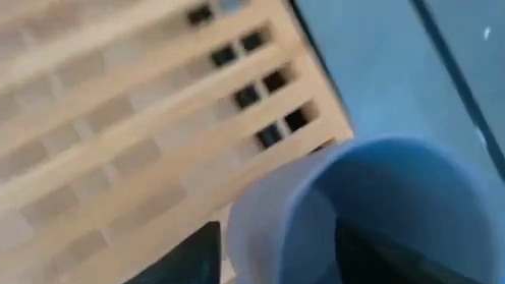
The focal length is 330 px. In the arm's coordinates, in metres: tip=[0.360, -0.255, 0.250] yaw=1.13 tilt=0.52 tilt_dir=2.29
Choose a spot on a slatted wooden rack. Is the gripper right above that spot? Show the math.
Slatted wooden rack: pixel (92, 151)
Spot straight below the gripper: (227, 230)
Gap right in the image ~ -0.078 m
Gap up in the image ~ 0.045 m
Image right, in the arm's axes = (cos(yaw), sin(yaw)) = (cos(1.13), sin(1.13)) = (0.427, 0.904)
Image up, in the arm's axes = (-sin(yaw), cos(yaw)) = (-0.904, 0.427)
Move = gap right * image right + gap up * image up = -0.078 * (0.427, 0.904) + 0.045 * (-0.904, 0.427) = (-0.074, -0.051) m
New position = tip + move = (0.360, -0.255) + (-0.074, -0.051) = (0.286, -0.306) m
Length of the move = sqrt((-0.074)**2 + (-0.051)**2) = 0.090 m
Lined up (within 0.02 m)? 0.090 >= 0.02, so no
